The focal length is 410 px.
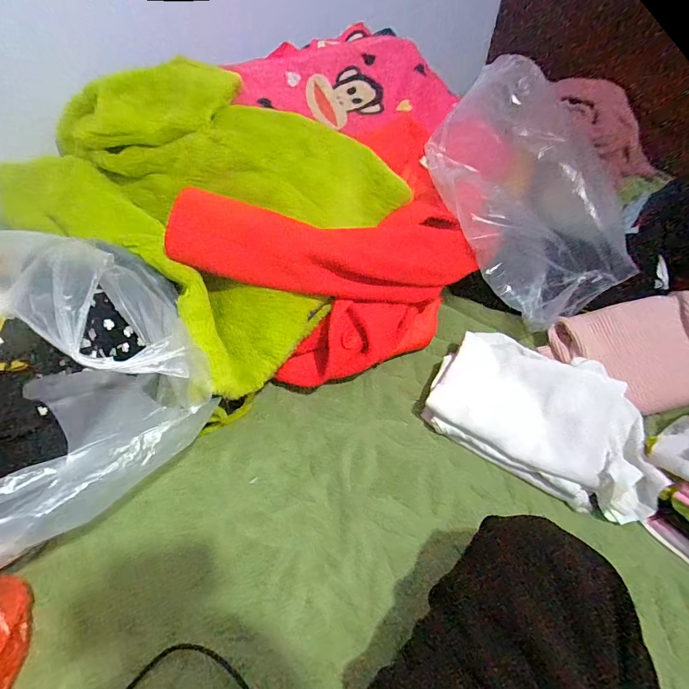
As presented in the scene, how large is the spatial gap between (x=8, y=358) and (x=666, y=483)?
83.3cm

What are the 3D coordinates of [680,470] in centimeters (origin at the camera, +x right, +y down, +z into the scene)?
(39.9, 14.9, 48.2)

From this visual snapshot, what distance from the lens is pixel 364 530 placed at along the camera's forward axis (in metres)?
0.534

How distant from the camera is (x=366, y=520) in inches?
21.27

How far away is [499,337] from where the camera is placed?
0.676 m

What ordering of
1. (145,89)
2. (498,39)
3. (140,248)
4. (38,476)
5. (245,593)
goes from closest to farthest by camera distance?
(38,476) → (245,593) → (140,248) → (145,89) → (498,39)

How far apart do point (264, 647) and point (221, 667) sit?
0.046 metres

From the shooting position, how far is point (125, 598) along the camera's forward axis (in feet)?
1.563

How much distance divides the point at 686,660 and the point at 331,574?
399 mm

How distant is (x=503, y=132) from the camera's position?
0.639 m

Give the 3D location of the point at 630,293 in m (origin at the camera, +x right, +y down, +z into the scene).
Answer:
(0.593, -0.106, 0.841)

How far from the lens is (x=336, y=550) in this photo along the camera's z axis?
1.724ft

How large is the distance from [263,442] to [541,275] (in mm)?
521

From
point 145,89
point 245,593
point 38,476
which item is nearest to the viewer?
point 38,476

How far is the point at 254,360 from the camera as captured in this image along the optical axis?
0.554 metres

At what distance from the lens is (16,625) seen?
1.259 ft

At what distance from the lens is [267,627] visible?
0.469 metres

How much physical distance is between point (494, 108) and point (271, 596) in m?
0.776

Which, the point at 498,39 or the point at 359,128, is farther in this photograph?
the point at 498,39

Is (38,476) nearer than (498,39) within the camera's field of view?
Yes

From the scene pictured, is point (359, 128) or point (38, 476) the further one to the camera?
point (359, 128)

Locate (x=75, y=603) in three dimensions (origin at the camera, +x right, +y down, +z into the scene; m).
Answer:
(-0.310, 0.298, 0.468)

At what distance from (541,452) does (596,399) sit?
108mm
